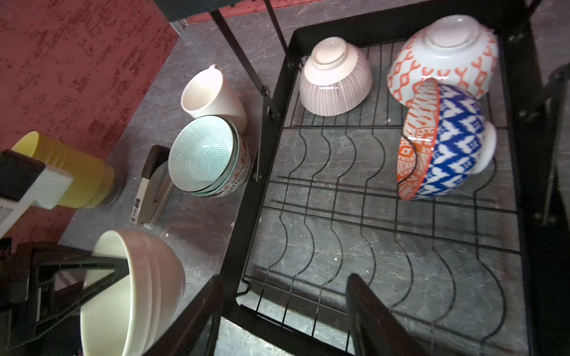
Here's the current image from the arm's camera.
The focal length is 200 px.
If the gripper's shell got scuffed by the stapler, which side, right or left in the camera's view, would the scuff least likely be on?
Answer:
Right
In the camera view, is neither 'the gripper is right of the stapler' nor 'the stapler is left of the gripper' false?
Answer:
Yes
